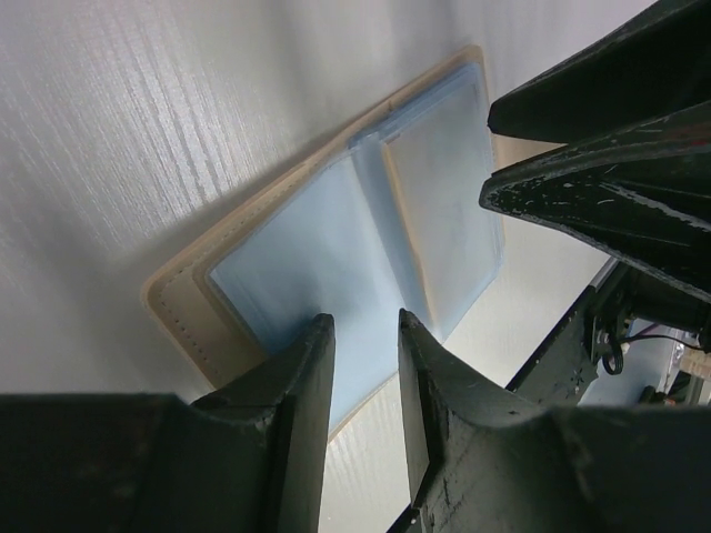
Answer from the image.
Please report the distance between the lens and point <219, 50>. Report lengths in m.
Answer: 0.107 metres
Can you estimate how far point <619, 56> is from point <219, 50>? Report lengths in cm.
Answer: 11.7 centimetres
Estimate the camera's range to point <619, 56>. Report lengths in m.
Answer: 0.131 metres
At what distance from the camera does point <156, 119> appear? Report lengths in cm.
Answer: 10.1 centimetres
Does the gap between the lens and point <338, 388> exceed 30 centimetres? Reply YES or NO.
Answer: NO
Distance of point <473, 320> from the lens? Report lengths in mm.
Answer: 235 millimetres
